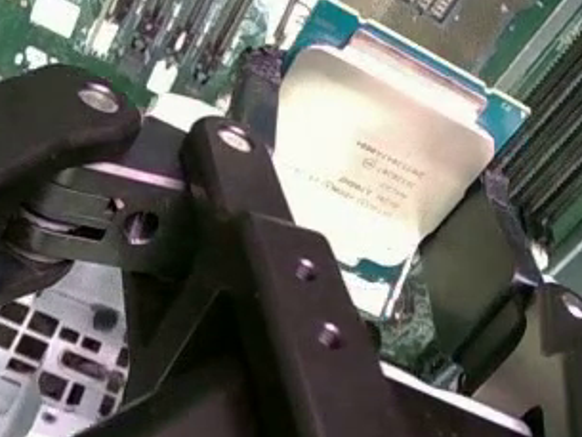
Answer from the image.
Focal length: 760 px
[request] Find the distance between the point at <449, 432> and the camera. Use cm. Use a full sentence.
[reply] The point at <449, 432> is at a depth of 8.9cm.
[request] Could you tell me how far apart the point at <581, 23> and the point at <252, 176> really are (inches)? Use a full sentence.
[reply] In the real scene, the point at <581, 23> and the point at <252, 176> are separated by 5.9in, point to point.
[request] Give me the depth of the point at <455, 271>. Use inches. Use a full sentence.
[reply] In this image, the depth of the point at <455, 271> is roughly 5.9in.
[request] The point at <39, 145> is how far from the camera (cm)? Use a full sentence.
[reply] Relative to the camera, the point at <39, 145> sits at a depth of 9.2cm.
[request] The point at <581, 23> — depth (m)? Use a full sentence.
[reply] From the viewpoint of this photo, the point at <581, 23> is 0.215m away.
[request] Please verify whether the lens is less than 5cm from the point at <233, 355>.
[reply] no
